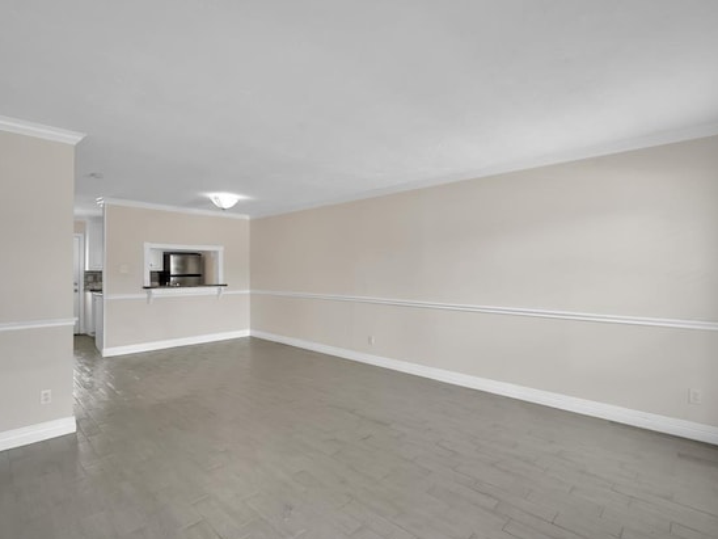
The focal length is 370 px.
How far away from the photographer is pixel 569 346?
12.2 ft

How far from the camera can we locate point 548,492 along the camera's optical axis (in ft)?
7.69

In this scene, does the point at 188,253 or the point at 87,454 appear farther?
the point at 188,253

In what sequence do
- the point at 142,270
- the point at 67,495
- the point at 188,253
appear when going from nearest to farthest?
1. the point at 67,495
2. the point at 142,270
3. the point at 188,253

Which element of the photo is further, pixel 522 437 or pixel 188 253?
pixel 188 253

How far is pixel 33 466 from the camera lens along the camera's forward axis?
262 centimetres

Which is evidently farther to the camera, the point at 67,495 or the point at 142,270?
the point at 142,270

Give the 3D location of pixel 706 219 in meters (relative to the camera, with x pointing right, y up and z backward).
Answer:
(2.80, 0.40, -3.05)

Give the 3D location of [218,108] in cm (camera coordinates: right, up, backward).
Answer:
(-99, 114, -263)

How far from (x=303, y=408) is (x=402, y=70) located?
3.10 m

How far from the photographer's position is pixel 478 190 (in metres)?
4.42

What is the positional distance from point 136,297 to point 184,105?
469cm

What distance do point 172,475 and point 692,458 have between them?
372 cm

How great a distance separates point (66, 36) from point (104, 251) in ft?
16.4

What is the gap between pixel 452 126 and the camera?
302 centimetres

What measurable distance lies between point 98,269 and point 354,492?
8.36m

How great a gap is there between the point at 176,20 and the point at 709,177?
3.91 meters

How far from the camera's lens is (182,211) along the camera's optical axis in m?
6.77

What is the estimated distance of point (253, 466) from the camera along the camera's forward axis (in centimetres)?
264

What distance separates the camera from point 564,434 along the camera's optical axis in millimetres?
3168

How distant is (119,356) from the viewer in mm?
5880

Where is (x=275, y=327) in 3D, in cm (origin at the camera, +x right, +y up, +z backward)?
(-161, -111, -720)

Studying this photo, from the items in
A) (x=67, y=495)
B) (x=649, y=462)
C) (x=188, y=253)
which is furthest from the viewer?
(x=188, y=253)
